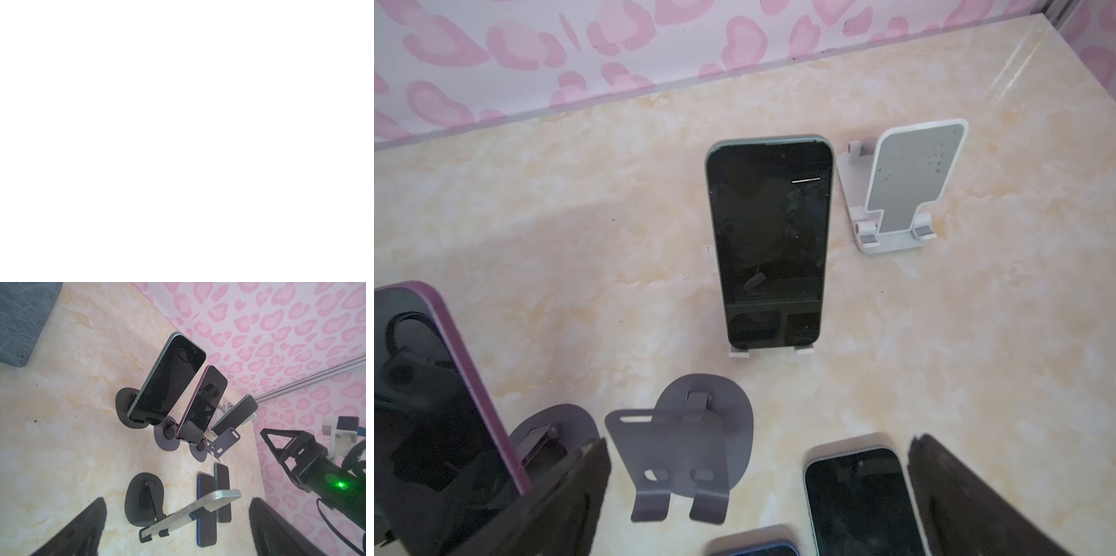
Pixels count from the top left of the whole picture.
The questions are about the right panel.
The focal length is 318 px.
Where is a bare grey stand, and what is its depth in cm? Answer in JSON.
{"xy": [679, 460], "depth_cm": 17.6}
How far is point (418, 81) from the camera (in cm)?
35.9
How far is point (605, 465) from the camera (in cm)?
9.4
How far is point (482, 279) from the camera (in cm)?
30.9
